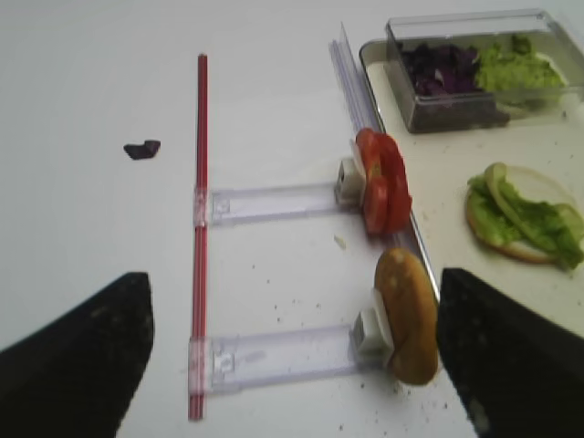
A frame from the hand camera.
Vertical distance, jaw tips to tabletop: 225 millimetres
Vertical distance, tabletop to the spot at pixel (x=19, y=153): 0 millimetres
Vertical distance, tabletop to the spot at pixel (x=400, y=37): 32 millimetres
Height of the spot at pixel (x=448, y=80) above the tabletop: 22 millimetres
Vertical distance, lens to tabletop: 339 millimetres
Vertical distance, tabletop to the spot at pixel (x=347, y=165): 45 millimetres
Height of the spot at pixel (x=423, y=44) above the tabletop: 26 millimetres
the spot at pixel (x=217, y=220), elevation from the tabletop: 0 millimetres
